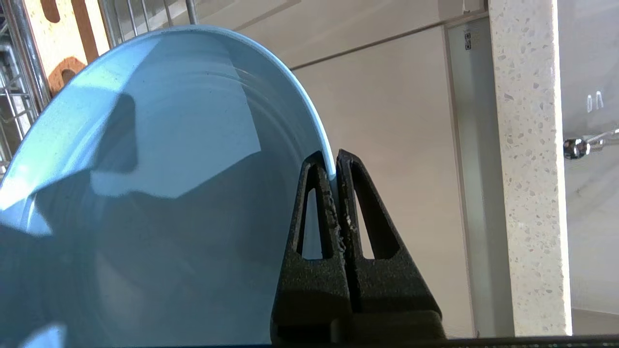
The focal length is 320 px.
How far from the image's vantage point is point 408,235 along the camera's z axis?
332 mm

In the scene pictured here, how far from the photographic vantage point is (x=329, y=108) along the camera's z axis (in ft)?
1.136

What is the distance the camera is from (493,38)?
0.228m
